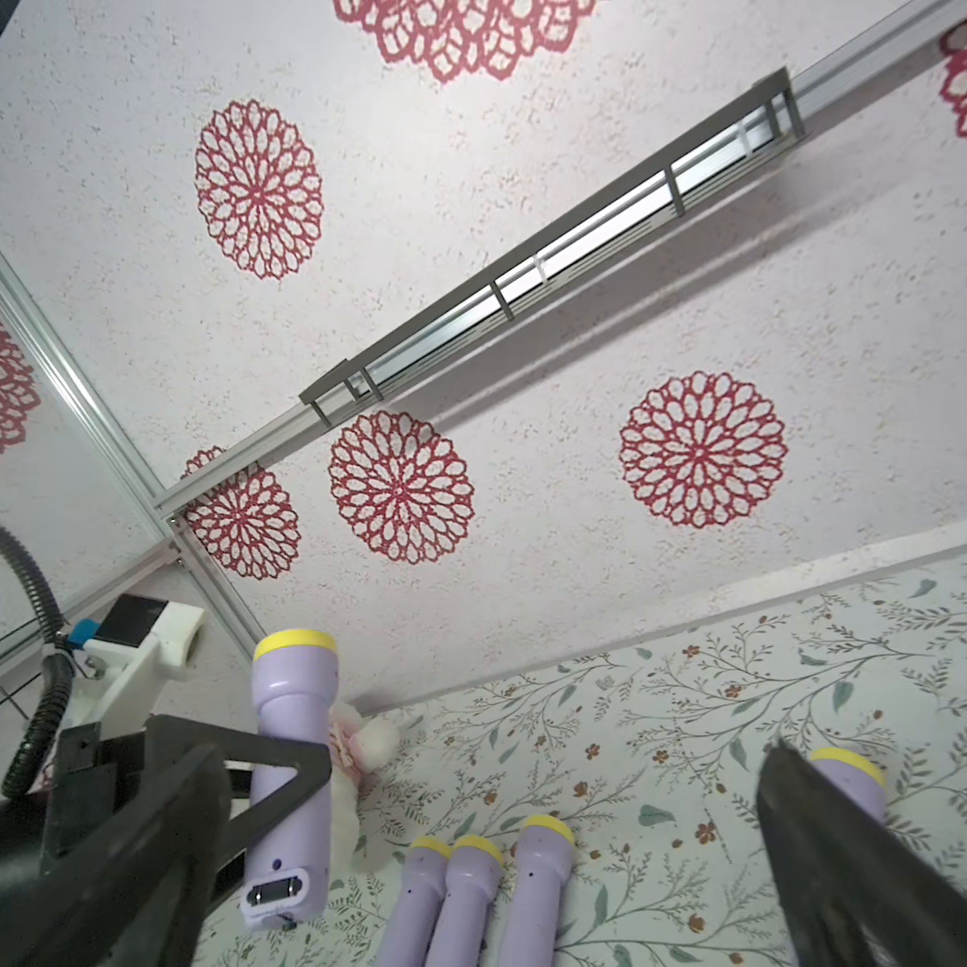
Compute the x-y correction (gripper frame, no approach) needed to point the gripper at the plug at (276,891). Roughly is fine. Tell me briefly.
Answer: Adjust 89 mm left and 149 mm down.
Compute the x-y correction (gripper frame, no approach) needed to point the gripper at the flashlight at (292,832). Roughly is fine. Tell me briefly.
Answer: Adjust 88 mm left and 143 mm down.
How far is it, along the gripper's heading, from the fingertips to the flashlight at (292,832)? Roughly is fine. Tell me briefly.
Answer: I'd say 79 mm.
What's the camera's distance to the plug at (276,891)? Roughly is fine. Tell me briefly.
Answer: 217 mm.
